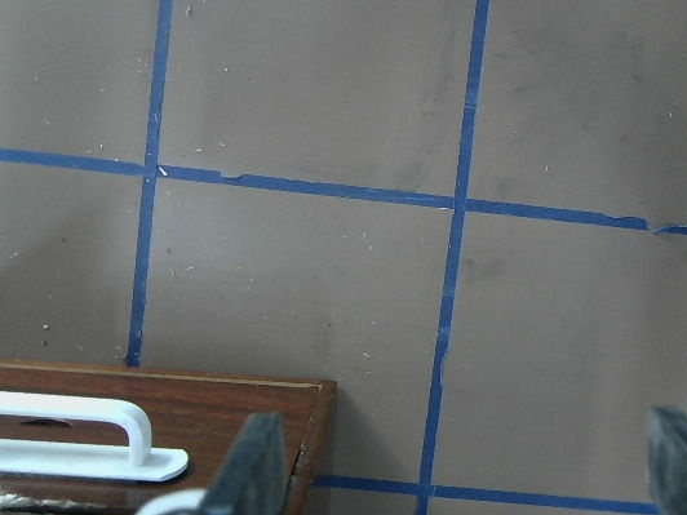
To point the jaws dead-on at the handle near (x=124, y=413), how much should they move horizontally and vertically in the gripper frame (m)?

0.185 meters to the left; 0.083 meters down

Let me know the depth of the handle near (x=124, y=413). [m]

0.352 meters

